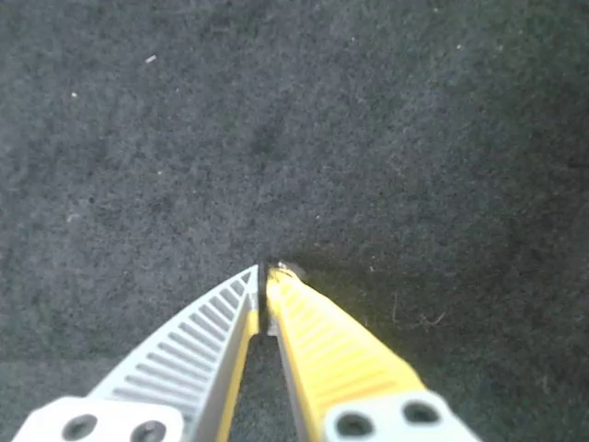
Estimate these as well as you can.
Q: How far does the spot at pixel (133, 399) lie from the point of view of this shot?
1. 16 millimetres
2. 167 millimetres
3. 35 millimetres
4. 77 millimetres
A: 4.
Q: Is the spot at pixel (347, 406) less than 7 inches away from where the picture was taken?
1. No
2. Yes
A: 2.
